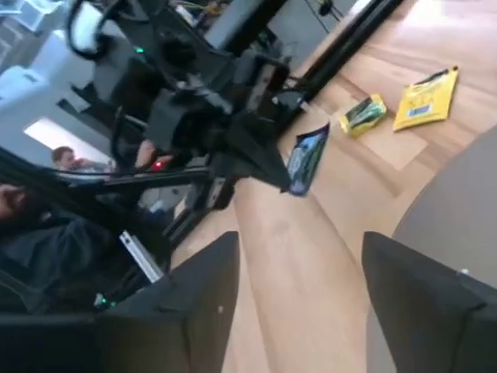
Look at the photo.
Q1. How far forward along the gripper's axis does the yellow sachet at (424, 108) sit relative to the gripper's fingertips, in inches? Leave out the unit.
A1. 11.5

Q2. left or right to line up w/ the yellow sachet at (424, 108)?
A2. right

